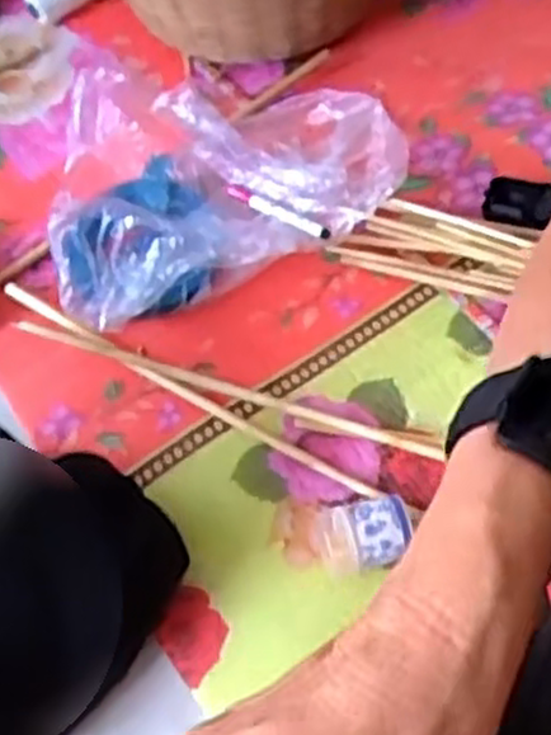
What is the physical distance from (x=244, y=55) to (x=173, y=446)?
518 mm

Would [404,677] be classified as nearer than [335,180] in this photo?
Yes

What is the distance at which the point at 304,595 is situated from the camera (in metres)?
0.759

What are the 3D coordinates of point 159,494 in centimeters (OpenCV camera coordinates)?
(-9.8, 10.7, 82.9)

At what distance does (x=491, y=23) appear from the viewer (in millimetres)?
1202

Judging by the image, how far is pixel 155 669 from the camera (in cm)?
75.0

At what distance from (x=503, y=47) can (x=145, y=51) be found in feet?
1.452

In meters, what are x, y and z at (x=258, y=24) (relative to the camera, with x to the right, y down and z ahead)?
(-0.020, -0.389, 1.079)

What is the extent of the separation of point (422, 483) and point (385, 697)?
57.2 cm

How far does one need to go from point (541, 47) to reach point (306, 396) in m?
0.607

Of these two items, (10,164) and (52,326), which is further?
(10,164)

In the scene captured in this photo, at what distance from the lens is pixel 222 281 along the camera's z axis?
0.928 meters

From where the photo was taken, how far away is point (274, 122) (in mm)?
995

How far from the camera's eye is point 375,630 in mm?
269

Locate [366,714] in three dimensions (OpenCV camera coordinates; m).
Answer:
(0.023, 0.088, 0.249)

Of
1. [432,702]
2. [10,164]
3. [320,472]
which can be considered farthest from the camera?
[10,164]

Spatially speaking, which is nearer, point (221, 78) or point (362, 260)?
point (362, 260)

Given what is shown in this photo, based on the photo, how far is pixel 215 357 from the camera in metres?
0.890

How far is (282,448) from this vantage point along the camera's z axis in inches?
32.99

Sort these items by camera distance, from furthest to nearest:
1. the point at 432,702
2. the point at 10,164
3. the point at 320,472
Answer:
the point at 10,164, the point at 320,472, the point at 432,702

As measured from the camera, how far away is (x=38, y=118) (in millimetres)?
1119

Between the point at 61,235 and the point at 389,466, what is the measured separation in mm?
361

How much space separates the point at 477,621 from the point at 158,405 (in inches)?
25.13
